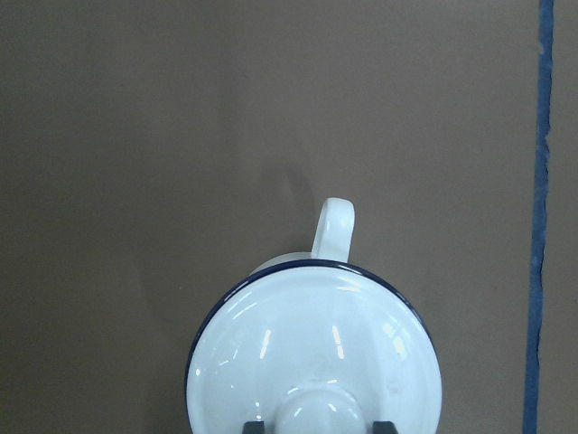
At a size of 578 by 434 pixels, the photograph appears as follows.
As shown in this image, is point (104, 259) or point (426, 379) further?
point (104, 259)

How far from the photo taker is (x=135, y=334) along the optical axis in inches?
10.88

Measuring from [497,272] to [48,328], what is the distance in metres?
0.30

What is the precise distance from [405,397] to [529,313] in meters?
0.16

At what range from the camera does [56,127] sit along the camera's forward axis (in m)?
0.27

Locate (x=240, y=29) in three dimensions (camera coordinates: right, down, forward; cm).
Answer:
(-3.2, -12.3, 27.3)

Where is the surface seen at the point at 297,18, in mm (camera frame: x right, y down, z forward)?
(5, -131, 273)

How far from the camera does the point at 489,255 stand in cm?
27.9

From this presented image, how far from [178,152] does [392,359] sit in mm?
186

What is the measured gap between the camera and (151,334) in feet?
0.91

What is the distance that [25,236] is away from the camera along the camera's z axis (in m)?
0.27

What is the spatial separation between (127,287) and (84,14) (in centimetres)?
17.9

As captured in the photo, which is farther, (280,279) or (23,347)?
(23,347)

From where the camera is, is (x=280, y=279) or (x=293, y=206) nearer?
(x=280, y=279)

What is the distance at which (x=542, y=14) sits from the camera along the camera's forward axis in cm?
27.5

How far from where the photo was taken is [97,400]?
27.7cm

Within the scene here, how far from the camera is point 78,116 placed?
0.27 metres

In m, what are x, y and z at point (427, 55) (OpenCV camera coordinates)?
(0.090, -0.107, 0.275)

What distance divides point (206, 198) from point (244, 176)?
29 mm

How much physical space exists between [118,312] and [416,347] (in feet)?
0.64

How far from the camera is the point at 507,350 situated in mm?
281
